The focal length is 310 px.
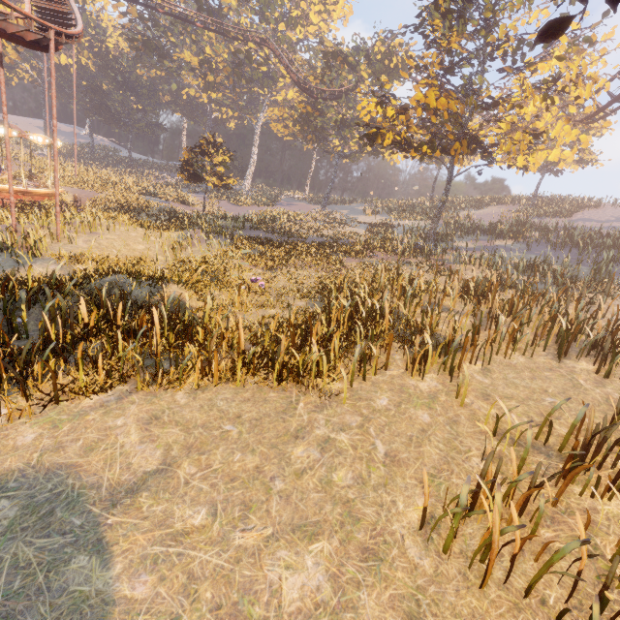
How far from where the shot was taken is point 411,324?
32.0ft

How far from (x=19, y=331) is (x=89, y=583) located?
634cm

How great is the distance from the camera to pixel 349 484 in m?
4.91

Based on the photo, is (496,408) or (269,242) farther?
(269,242)

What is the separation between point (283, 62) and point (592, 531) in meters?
46.4

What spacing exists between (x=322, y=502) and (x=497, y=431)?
389 centimetres

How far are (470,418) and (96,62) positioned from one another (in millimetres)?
85942

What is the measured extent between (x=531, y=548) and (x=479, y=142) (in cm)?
1656

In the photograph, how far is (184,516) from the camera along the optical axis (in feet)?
14.1

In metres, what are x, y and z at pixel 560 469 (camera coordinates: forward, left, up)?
(5.37, -4.34, -2.76)

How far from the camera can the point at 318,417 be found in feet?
20.7

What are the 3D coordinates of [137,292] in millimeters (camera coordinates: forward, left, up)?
(10594, 5909, 612)

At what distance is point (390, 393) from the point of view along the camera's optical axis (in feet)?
23.4

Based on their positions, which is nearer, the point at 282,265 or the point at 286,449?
the point at 286,449

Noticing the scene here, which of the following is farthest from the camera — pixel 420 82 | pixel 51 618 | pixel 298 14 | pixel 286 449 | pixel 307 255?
pixel 298 14

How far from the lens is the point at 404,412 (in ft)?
21.5

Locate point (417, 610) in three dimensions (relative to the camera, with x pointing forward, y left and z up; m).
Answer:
(3.49, -1.21, -3.39)

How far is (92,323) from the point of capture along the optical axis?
7.58 m

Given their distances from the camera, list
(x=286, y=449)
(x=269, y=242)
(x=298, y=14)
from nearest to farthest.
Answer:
(x=286, y=449) < (x=269, y=242) < (x=298, y=14)

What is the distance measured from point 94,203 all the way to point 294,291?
83.0 feet

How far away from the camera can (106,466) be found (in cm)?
486

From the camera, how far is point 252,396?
684 cm
